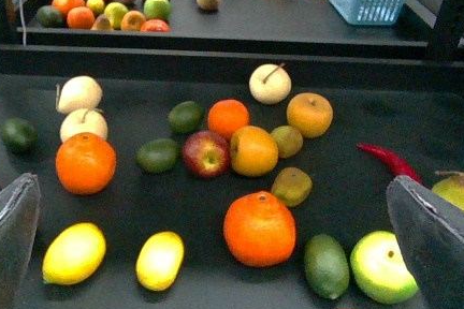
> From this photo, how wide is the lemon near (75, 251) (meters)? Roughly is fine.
~0.09 meters
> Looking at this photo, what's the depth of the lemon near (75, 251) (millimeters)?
~545 millimeters
